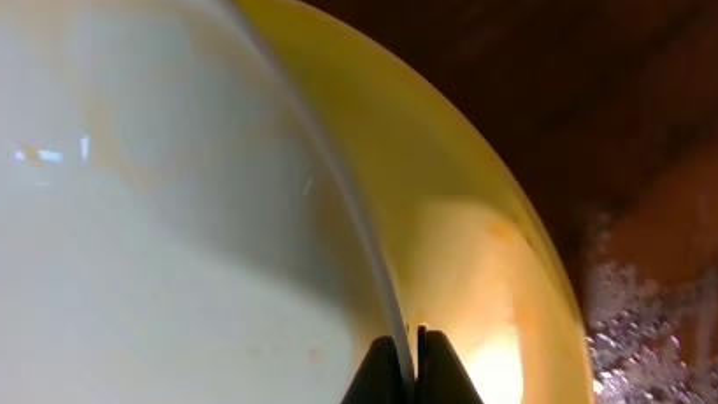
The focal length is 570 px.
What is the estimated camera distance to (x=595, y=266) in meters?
0.12

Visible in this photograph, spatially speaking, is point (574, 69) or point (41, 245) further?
point (41, 245)

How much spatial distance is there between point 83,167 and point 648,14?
122 millimetres

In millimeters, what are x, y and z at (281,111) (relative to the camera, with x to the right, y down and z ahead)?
(-15, -18, 115)

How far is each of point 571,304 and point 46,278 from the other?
0.399 feet

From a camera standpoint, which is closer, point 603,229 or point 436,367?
point 436,367

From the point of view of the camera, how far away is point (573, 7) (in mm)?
106

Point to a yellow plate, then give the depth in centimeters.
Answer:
(488, 262), 12.3 centimeters

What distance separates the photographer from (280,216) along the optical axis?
120 mm

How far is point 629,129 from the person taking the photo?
0.356ft

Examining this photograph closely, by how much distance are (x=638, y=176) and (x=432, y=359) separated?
0.06 m

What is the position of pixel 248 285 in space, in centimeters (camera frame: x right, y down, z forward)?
(-2.4, 1.8, 12.7)

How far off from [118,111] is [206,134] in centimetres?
2.1

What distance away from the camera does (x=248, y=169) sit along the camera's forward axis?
4.68 inches

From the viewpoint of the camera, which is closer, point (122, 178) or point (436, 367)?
point (436, 367)

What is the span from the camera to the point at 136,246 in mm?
132

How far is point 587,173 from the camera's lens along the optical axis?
11.4cm

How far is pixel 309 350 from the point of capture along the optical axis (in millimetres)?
126
